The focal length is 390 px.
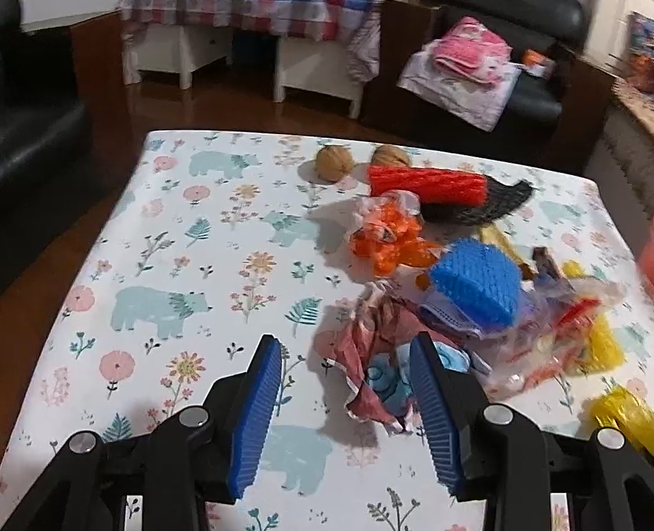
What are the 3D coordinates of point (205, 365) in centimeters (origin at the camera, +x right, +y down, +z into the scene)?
(-6.9, 5.7, 20.7)

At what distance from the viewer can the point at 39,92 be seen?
795 mm

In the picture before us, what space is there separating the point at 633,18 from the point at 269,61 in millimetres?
1937

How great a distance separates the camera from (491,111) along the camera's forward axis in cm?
119.4

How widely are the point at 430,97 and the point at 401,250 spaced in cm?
119.7

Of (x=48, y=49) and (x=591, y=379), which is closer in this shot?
(x=591, y=379)

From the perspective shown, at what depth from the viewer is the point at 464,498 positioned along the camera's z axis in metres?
0.07

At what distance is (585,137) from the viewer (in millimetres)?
1150

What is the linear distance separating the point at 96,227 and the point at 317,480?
3.287ft

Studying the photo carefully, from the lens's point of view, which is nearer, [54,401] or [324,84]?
[54,401]

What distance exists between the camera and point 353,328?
8.27 inches

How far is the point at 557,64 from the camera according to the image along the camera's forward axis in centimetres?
121.5

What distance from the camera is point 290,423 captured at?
18.9 centimetres

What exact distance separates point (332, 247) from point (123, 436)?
192 millimetres

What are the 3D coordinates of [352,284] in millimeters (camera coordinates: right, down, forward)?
(18, 13, 263)

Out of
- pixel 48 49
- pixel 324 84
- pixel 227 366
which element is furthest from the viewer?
pixel 324 84

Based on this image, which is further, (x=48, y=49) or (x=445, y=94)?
(x=445, y=94)

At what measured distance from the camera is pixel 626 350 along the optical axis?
0.23 m

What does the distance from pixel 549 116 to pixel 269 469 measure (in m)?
1.43

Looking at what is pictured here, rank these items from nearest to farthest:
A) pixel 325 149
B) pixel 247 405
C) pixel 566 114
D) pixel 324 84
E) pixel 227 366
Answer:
pixel 247 405, pixel 227 366, pixel 325 149, pixel 566 114, pixel 324 84

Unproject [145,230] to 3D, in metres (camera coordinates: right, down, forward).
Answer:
(-0.141, -0.026, 0.275)

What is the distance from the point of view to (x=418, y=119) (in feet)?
4.51

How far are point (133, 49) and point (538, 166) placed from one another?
6.592 ft
